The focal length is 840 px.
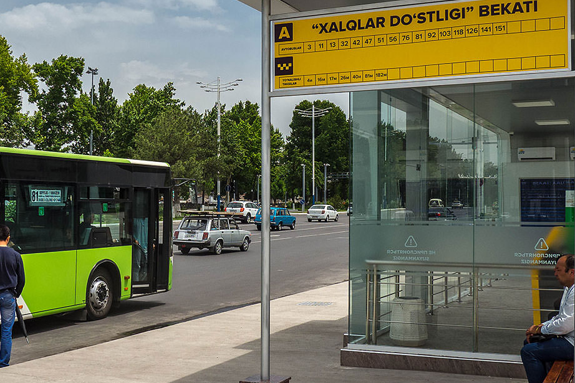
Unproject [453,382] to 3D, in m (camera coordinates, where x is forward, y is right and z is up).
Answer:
(8.84, 1.67, -1.93)

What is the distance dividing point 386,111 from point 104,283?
6.23 m

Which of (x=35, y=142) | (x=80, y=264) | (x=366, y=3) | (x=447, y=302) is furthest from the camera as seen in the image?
(x=35, y=142)

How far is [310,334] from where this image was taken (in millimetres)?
12071

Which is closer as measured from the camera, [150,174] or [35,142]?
[150,174]

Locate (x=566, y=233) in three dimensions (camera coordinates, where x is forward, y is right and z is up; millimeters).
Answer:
(9841, 3123, -456)

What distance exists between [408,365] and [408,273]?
1039 mm

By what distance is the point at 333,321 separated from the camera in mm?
13387

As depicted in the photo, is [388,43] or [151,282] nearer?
[388,43]

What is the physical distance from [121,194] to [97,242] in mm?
1088

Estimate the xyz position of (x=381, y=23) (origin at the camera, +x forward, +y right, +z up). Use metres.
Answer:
(6.68, 0.74, 1.34)

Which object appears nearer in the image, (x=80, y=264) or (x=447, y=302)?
(x=447, y=302)

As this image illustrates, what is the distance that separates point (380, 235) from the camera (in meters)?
9.98

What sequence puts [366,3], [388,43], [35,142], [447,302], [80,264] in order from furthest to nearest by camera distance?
[35,142], [80,264], [447,302], [366,3], [388,43]

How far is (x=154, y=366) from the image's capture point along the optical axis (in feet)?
30.6

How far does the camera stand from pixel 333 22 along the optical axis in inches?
270

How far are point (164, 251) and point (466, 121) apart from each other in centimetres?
705

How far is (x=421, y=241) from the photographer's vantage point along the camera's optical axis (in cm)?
988

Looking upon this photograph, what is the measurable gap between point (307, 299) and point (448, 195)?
7234mm

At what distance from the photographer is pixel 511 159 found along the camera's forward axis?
990 centimetres

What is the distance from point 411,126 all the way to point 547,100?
1.71 m

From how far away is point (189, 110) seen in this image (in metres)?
70.7

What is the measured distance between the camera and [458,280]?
9735 millimetres
